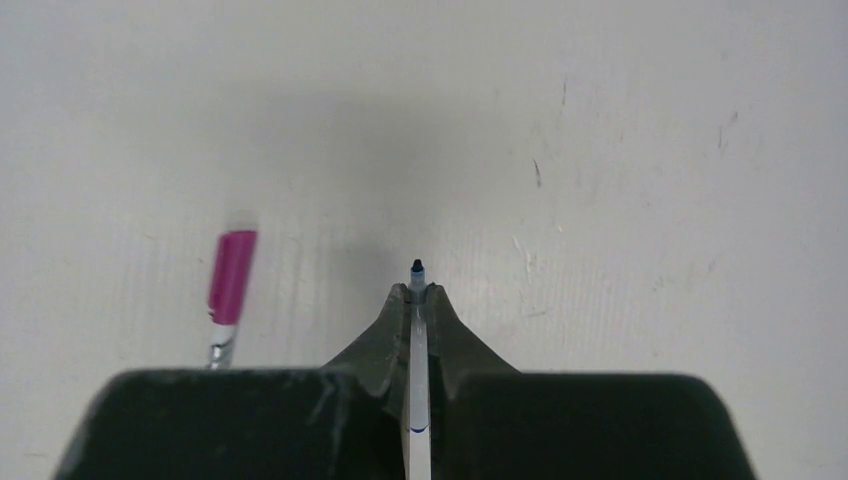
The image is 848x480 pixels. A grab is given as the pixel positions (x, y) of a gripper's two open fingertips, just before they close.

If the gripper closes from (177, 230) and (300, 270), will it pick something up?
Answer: Yes

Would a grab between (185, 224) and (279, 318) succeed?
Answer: No

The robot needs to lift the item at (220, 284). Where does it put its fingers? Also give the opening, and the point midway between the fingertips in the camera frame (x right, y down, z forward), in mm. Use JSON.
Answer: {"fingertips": [[196, 266], [268, 288]], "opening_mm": 34, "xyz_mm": [-90, 16, 201]}

